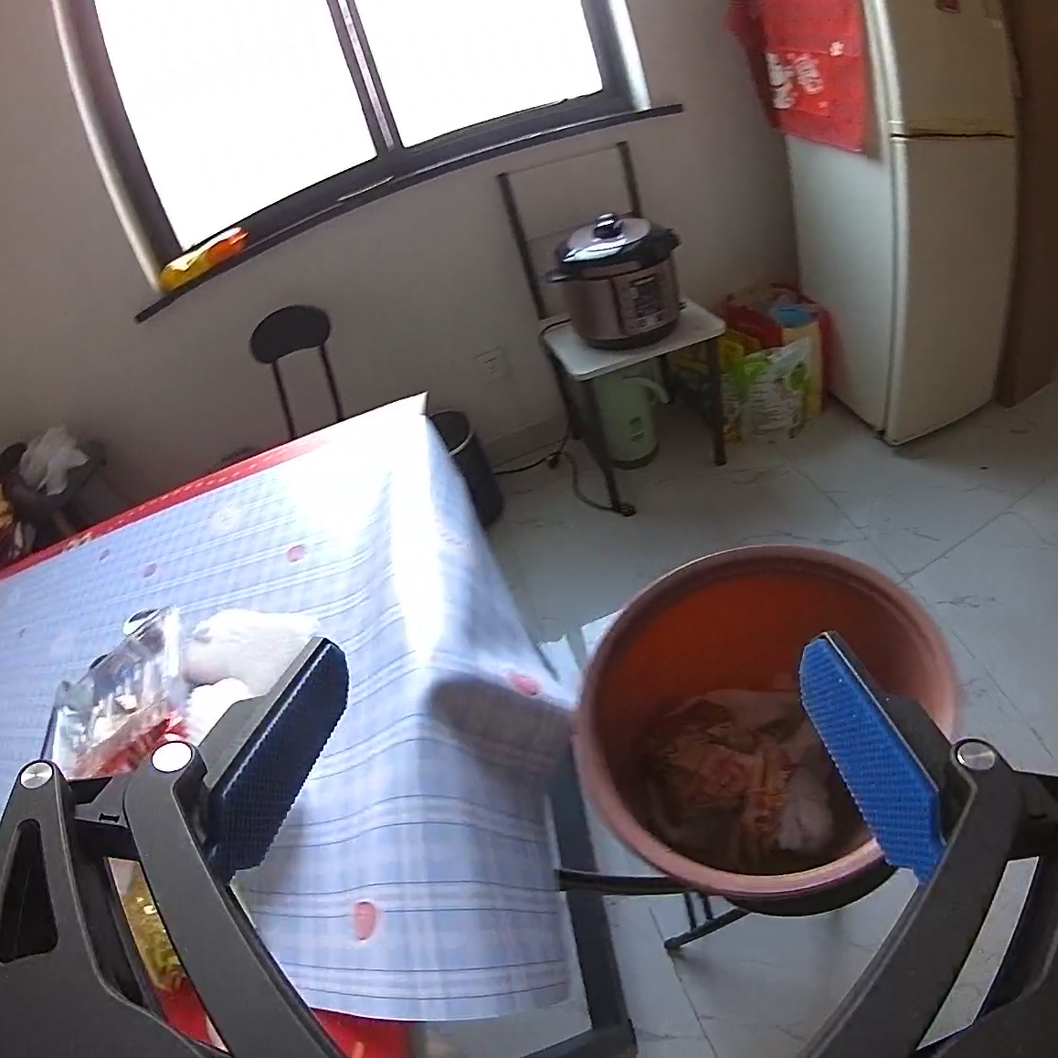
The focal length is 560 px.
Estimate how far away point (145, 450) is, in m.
1.36
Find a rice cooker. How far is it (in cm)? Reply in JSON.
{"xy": [618, 280], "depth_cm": 114.9}
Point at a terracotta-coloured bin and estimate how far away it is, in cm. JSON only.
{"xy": [763, 619], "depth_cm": 42.6}
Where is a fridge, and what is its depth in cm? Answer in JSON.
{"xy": [929, 173], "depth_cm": 92.0}
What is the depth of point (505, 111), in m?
1.34
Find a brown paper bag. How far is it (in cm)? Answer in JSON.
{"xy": [719, 767], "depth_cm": 39.2}
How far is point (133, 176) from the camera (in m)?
1.02
